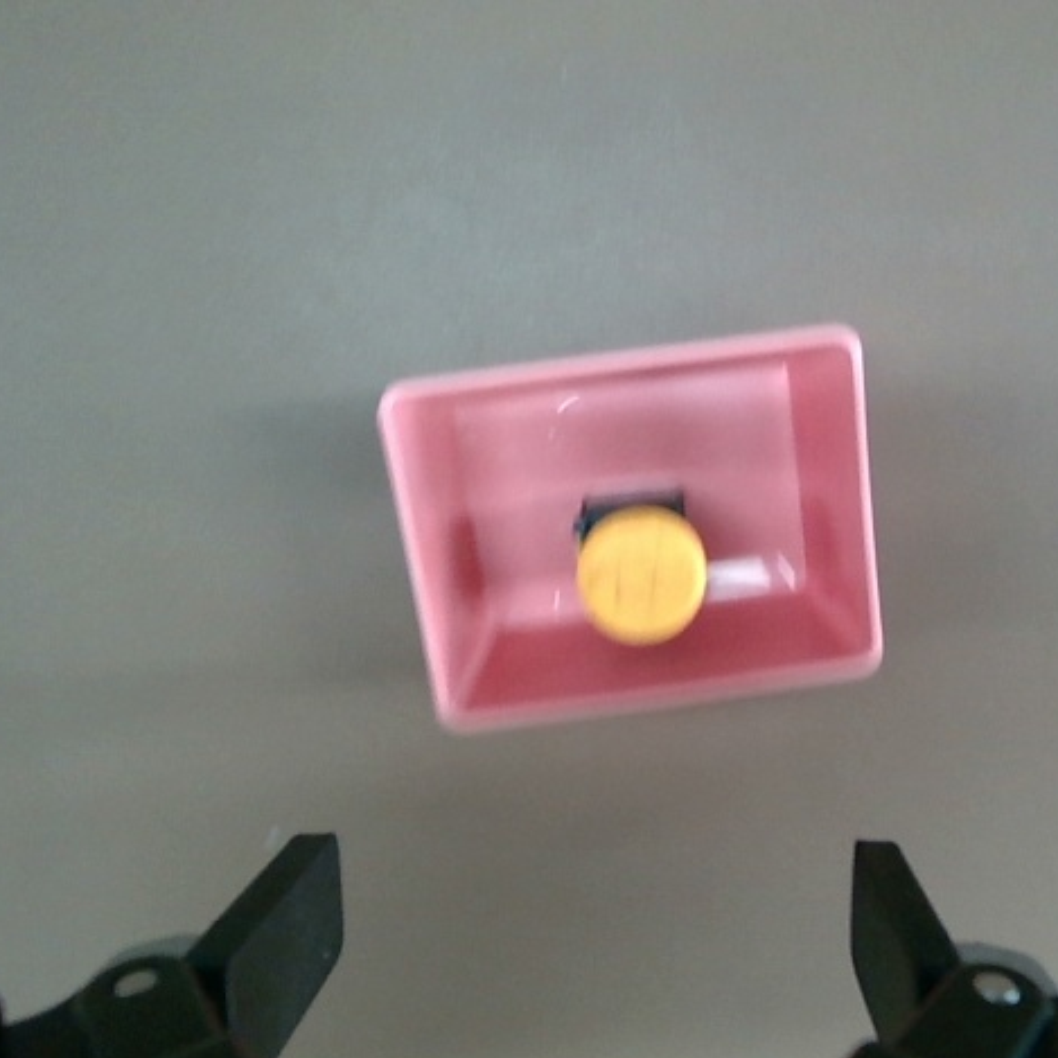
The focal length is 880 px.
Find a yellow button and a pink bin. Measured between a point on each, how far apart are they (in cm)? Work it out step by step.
Yellow button: at (644, 558), depth ≈ 25.7 cm
Pink bin: at (750, 422), depth ≈ 32.9 cm
Gap across the image ≈ 6.3 cm
Depth gap = 32.9 - 25.7 = 7.2 cm
Total distance = √(gap across the image² + depth gap²) = √(6.3² + 7.2²) = 9.6 cm
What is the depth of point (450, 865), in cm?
36.2
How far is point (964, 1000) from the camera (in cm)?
10.3
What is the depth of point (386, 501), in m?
0.328
